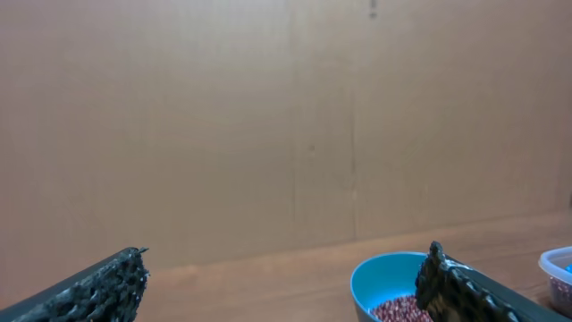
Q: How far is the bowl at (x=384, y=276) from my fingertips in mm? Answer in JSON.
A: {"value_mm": 365}
